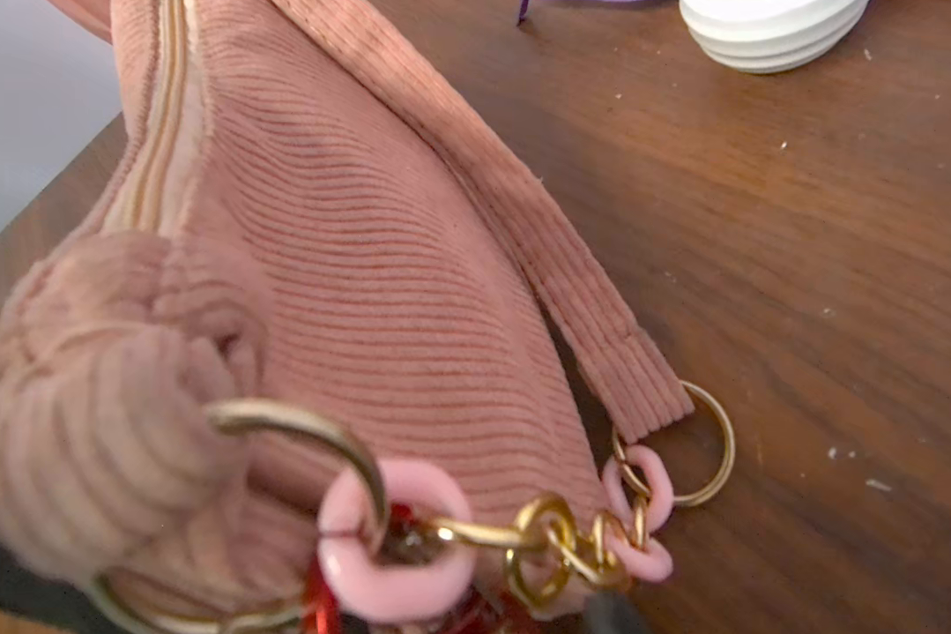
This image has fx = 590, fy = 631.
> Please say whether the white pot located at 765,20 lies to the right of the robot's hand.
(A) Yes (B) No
A
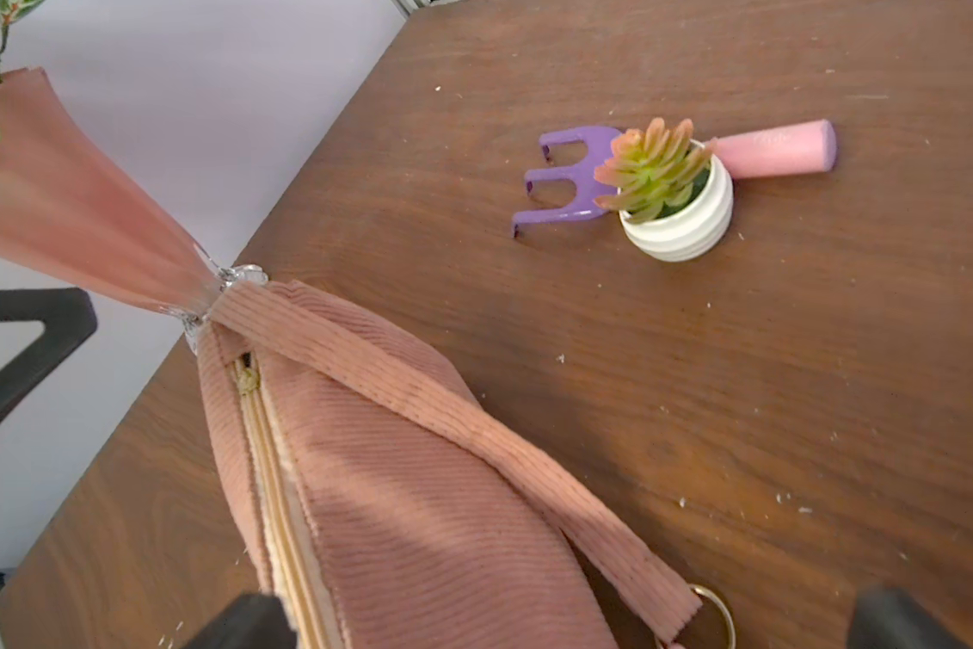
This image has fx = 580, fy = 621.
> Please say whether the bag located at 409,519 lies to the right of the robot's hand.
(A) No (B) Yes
A
